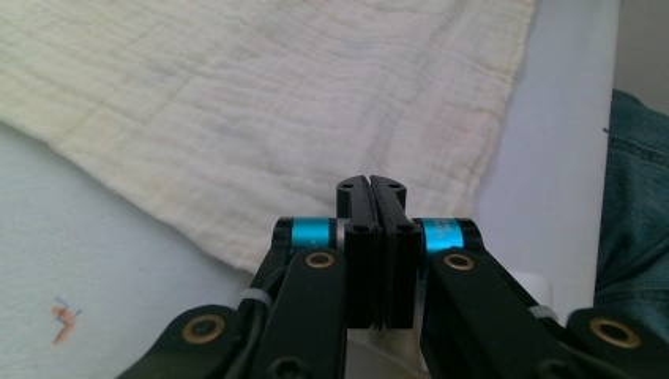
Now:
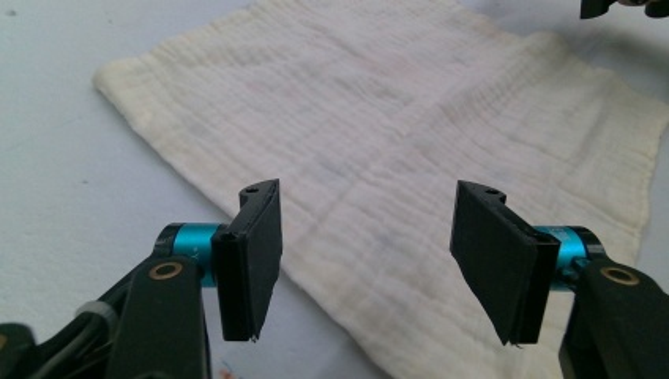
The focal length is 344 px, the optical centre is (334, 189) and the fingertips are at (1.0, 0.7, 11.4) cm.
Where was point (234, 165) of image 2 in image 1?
[36, 81]
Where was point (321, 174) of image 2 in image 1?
[148, 77]
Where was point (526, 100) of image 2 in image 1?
out of view
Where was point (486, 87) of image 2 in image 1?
out of view
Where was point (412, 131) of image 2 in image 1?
[257, 16]
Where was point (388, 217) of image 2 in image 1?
[226, 105]
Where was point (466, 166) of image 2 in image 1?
[321, 45]
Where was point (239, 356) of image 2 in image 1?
[76, 287]
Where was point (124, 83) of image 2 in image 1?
out of view
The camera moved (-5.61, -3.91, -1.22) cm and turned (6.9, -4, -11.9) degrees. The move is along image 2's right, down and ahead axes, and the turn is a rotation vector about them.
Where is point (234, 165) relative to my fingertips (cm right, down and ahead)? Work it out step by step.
In image 1: (36, 81)
Lens distortion: small
Without the rotation = (36, 81) rotated by (-6.9, 4, 11.9) degrees = (107, 78)
Shift in x = 107 − 234 = -127 px
Pixels from centre = 107 − 334 = -227 px
Depth = (focal length × move right − pixels from centre × move ahead) ÷ shift = (344 × (-5.61) − (-227) × (-1.22)) ÷ (-127) = (-1929.84 − 276.94) ÷ (-127) = -2206.78 ÷ (-127) = 17.4 cm
Right of the camera = (x − centre x) × depth ÷ focal length = (234 − 334) × 17.4 ÷ 344 = -5.1 cm
Down from the camera = (y − centre y) × depth ÷ focal length = (165 − 189) × 17.4 ÷ 344 = -1.2 cm
From the fingertips = (right, down, depth) − fingertips = (-5.1, -1.2, 17.4) − (1.0, 0.7, 11.4) = (-6.1, -1.9, 6.0) cm
If I closed now, would that point be between the fingertips? no
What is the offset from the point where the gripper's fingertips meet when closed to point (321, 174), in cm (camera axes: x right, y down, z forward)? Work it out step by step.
In image 1: (148, 77)
Lens distortion: small
Without the rotation = (148, 77) rotated by (-6.9, 4, 11.9) degrees = (205, 93)
Shift in x = 205 − 321 = -116 px
Pixels from centre = 205 − 334 = -129 px
Depth = (focal length × move right − pixels from centre × move ahead) ÷ shift = (344 × (-5.61) − (-129) × (-1.22)) ÷ (-116) = (-1929.84 − 157.38) ÷ (-116) = -2087.22 ÷ (-116) = 18.0 cm
Right of the camera = (x − centre x) × depth ÷ focal length = (321 − 334) × 18.0 ÷ 344 = -0.7 cm
Down from the camera = (y − centre y) × depth ÷ focal length = (174 − 189) × 18.0 ÷ 344 = -0.8 cm
From the fingertips = (right, down, depth) − fingertips = (-0.7, -0.8, 18.0) − (1.0, 0.7, 11.4) = (-1.7, -1.5, 6.6) cm
If I closed now, would that point be between the fingertips? no
